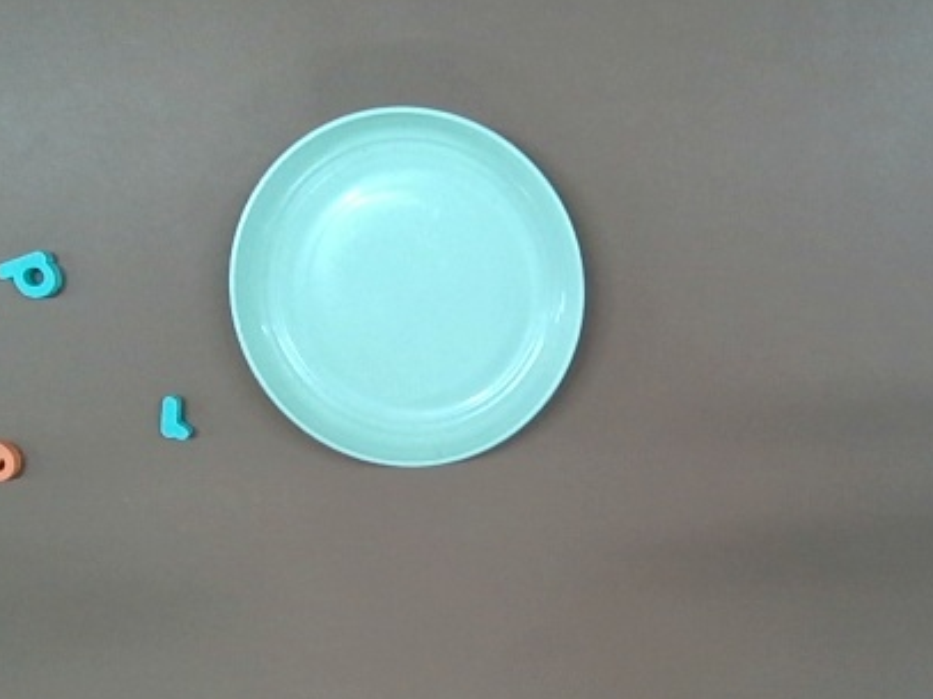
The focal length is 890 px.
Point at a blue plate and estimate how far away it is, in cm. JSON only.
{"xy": [406, 262], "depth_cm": 51.4}
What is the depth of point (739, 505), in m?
0.559
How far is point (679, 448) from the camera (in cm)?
54.9
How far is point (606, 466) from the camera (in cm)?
55.2
